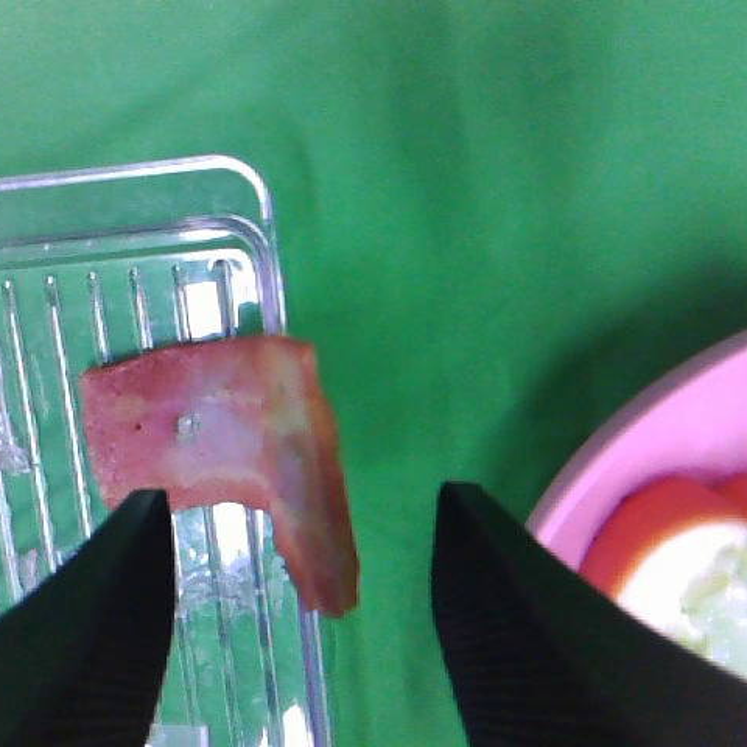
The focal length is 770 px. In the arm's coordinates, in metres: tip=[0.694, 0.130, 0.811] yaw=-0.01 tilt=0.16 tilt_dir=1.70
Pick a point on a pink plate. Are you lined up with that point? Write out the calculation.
Pink plate: pixel (722, 416)
Where the gripper would land: (298, 536)
Offset right in the image ≈ 0.100 m
Offset up in the image ≈ 0.004 m
Image right, in the arm's axes = (cos(yaw), sin(yaw)) = (cos(-0.01), sin(-0.01)) = (1.000, -0.010)
Image up, in the arm's axes = (-sin(yaw), cos(yaw)) = (0.010, 1.000)
Move = offset right × image right + offset up × image up = 0.100 × (1.000, -0.010) + 0.004 × (0.010, 1.000) = (0.100, 0.003) m
Target = tip + move = (0.694, 0.130) + (0.100, 0.003) = (0.794, 0.133) m
Distance to move = √(0.100² + 0.003²) = 0.100 m
Lined up (within 0.02 m)? 0.100 ≥ 0.02, so no
